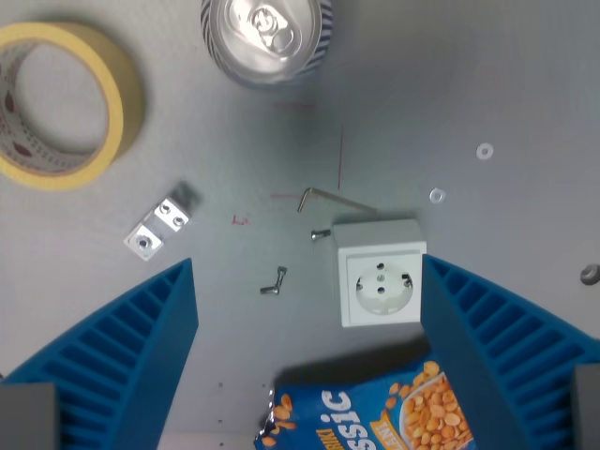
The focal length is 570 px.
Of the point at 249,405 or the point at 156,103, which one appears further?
the point at 249,405

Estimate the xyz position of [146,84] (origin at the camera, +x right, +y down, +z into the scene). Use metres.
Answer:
(-0.106, -0.105, 0.392)

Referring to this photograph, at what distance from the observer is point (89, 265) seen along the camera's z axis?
1.446ft

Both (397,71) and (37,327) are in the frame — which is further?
(37,327)

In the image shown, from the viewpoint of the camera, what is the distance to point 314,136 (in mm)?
409

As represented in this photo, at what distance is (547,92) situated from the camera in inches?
15.81

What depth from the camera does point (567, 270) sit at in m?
0.453

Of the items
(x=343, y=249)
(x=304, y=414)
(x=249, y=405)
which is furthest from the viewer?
(x=249, y=405)

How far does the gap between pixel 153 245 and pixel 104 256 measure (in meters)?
0.053

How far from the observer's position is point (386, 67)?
39.2cm

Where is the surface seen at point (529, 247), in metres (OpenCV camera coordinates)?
(0.177, 0.007, 0.445)

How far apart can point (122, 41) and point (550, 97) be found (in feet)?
0.973

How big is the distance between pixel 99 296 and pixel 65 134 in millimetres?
128

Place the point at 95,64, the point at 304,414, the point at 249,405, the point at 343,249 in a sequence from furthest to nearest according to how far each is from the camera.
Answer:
1. the point at 249,405
2. the point at 304,414
3. the point at 343,249
4. the point at 95,64

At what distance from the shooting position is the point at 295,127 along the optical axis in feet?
1.331

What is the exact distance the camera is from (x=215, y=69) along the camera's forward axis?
15.36 inches

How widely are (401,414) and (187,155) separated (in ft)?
0.847

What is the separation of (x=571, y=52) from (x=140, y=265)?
0.346 m

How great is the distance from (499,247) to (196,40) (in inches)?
10.64

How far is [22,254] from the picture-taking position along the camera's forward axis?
43.6 centimetres

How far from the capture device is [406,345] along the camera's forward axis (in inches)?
18.62

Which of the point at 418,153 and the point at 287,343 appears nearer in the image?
the point at 418,153

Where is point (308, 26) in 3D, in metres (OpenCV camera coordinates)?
(0.004, -0.101, 0.273)
